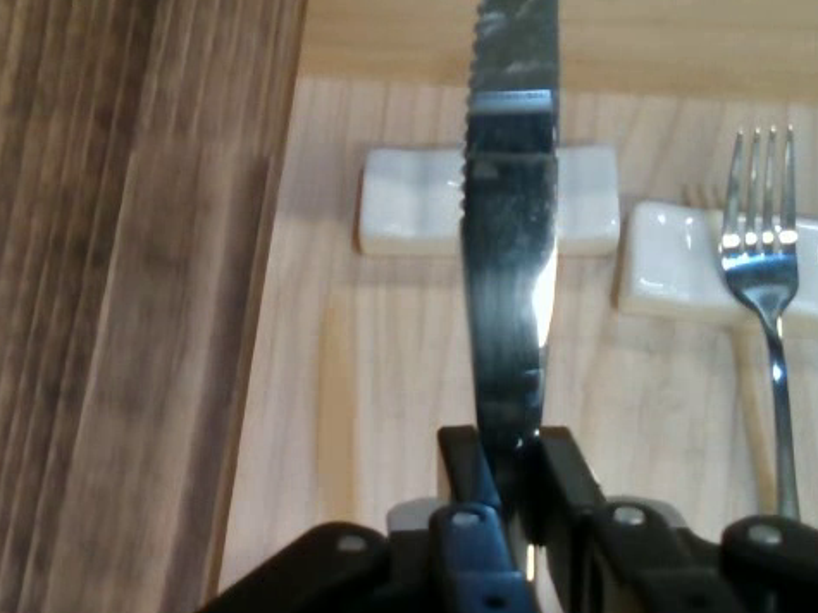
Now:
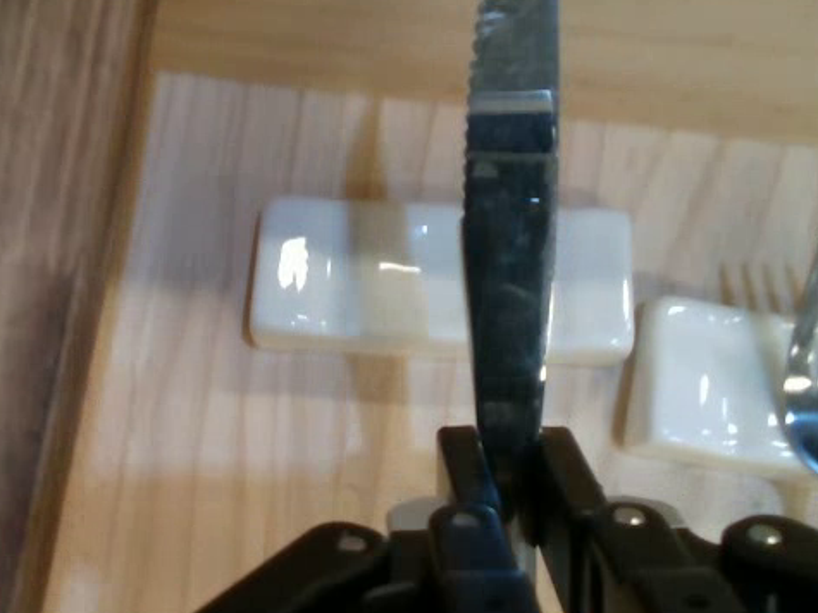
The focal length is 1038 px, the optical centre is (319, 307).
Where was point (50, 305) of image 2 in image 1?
[256, 177]
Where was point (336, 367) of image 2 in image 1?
[419, 270]
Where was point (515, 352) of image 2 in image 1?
moved
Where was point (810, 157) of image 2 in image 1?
[744, 112]
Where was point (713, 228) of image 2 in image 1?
[678, 162]
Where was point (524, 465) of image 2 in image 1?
moved
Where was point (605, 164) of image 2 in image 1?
[600, 122]
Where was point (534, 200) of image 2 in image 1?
moved
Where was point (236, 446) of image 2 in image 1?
[350, 319]
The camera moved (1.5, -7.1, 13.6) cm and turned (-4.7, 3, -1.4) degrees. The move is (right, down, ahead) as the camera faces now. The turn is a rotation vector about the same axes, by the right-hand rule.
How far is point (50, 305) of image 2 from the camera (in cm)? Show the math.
Match in image 1: (256, 177)
Lens distortion: small
Without the rotation = (256, 177) rotated by (4.7, -3, 1.4) degrees = (204, 86)
Shift in y = 86 - 305 = -219 px
Pixels from centre = 86 - 307 = -221 px
Depth = (focal length * move down - pixels from centre * move ahead) / shift = (1038 * (-7.1) - (-221) * 13.6) / (-219) = (-7369.8 - (-3005.6)) / (-219) = -4364.2 / (-219) = 19.9 cm
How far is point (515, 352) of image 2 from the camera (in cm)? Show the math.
Match in image 1: it moved, so can't triangulate
Estimated depth ≈ 16.6 cm
